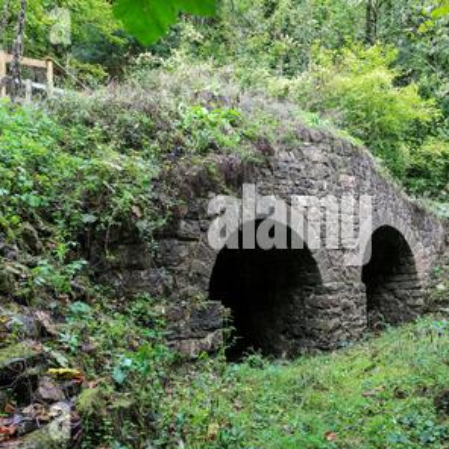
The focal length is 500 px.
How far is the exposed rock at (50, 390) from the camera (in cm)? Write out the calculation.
Endpoints: (36, 391), (63, 391)
Actual span ≈ 16.3 cm
Span in pixels = 63 − 36 = 27 px
Depth = focal length × actual span / span in pixels = 500 × 16.3 / 27 = 301.9 cm
